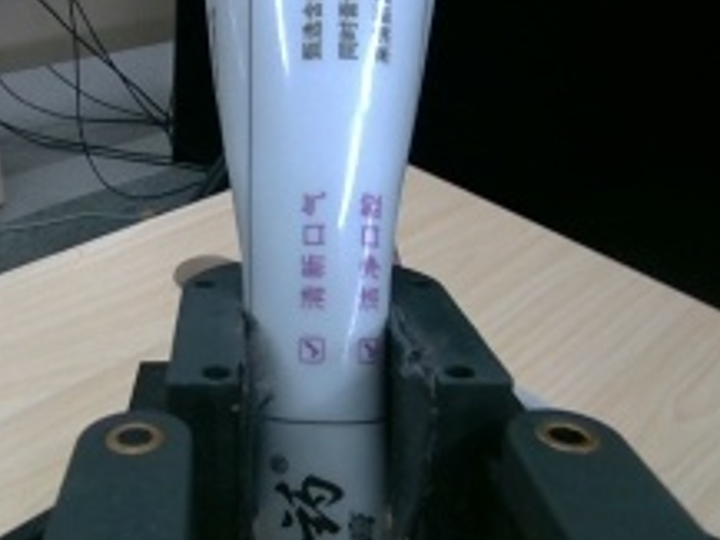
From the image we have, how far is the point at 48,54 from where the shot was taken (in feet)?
5.184

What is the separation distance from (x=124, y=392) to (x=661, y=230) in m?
0.833

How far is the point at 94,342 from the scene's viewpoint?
405 mm

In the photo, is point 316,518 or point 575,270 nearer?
point 316,518

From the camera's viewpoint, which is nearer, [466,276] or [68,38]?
[466,276]

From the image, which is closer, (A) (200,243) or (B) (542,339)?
(B) (542,339)

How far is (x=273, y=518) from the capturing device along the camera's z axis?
0.307 ft

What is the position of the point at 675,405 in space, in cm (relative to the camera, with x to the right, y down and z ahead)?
(17.8, 7.8, 44.4)

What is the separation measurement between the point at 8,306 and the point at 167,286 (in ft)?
0.330

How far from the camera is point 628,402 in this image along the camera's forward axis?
44.0 centimetres

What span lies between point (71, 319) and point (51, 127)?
1.776 meters

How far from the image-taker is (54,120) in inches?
78.70

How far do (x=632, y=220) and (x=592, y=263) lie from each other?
0.517m

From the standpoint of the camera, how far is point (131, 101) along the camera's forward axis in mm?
2055

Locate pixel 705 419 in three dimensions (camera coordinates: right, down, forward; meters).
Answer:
(0.192, 0.084, 0.439)

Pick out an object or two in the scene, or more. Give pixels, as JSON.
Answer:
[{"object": "tube", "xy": [316, 124]}]

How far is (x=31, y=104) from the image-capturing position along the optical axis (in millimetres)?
1995

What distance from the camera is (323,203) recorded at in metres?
0.079
